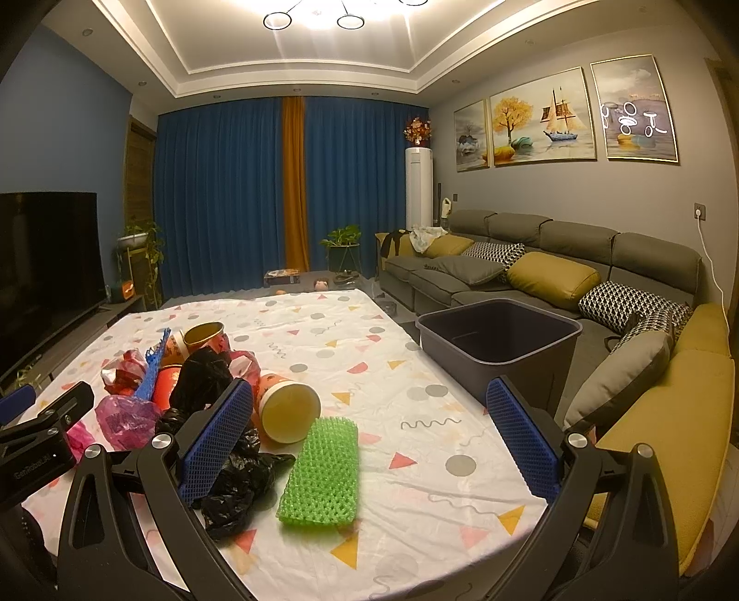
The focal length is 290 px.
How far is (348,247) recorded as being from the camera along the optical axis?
153.2 centimetres

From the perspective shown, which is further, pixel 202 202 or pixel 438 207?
pixel 438 207

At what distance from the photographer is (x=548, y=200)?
73.35 inches

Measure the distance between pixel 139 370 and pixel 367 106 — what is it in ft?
12.533

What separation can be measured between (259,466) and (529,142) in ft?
8.870

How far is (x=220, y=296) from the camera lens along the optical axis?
3.031m

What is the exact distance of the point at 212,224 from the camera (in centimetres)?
293.3

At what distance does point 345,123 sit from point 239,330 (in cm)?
339.4

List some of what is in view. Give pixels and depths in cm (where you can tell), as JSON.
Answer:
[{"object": "green foam net", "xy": [324, 472]}, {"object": "grey sofa", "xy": [530, 303]}, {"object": "paper cup", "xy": [287, 407], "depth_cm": 27.2}, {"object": "grey bin", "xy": [499, 342], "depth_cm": 55.5}]

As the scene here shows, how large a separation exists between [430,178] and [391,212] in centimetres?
68.0

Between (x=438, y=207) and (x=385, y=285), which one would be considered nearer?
(x=385, y=285)

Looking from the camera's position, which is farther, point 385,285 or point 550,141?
point 385,285

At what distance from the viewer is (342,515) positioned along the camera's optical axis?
0.576 feet

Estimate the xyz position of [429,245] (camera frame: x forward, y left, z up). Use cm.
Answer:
(274.2, -61.3, 56.0)

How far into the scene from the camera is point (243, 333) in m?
0.553

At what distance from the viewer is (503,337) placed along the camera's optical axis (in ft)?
1.791

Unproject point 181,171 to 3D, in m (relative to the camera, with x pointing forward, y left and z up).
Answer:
(2.615, 2.226, 1.565)

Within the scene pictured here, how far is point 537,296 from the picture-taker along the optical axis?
1.557 meters
